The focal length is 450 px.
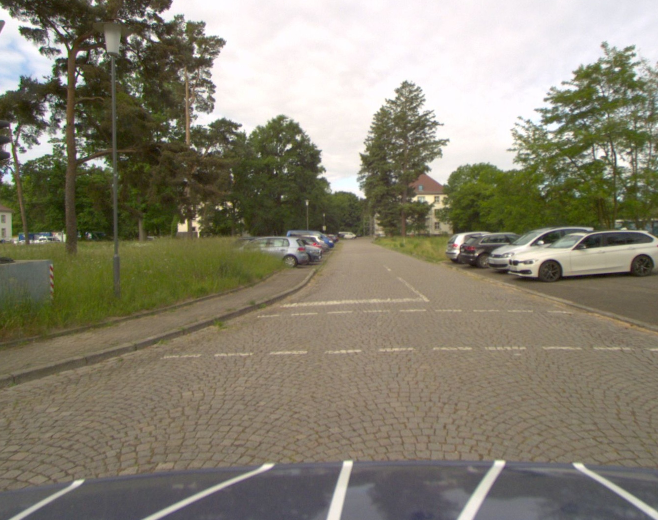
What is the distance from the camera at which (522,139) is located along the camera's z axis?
22876 mm

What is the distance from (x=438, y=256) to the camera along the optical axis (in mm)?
25114

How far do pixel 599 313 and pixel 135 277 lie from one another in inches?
399

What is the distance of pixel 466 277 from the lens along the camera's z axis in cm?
1728

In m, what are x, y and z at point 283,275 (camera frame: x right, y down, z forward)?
(-1.66, 0.56, 17.01)

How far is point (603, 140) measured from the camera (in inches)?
756

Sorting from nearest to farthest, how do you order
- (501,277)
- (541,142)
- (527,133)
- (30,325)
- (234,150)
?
(30,325) → (501,277) → (541,142) → (527,133) → (234,150)

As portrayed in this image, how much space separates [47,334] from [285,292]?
6.45 meters

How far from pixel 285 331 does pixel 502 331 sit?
3.71 metres

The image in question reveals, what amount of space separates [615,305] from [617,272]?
4021mm

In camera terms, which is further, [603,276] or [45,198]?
[45,198]

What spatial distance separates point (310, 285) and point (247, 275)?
2480mm

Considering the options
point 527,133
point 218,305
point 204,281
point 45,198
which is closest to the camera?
point 218,305

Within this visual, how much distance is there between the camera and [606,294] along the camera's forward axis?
1104cm

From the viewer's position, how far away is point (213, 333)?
8093mm

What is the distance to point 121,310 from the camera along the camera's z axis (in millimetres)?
8497

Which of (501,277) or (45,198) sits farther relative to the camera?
(45,198)

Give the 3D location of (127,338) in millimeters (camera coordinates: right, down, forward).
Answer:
(-3283, 1262, 7585)

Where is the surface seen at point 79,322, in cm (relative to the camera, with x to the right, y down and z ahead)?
(-418, 104, 783)

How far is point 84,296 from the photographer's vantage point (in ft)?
28.2

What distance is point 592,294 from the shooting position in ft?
37.1

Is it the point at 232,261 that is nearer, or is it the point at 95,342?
the point at 95,342

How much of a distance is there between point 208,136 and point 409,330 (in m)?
63.9
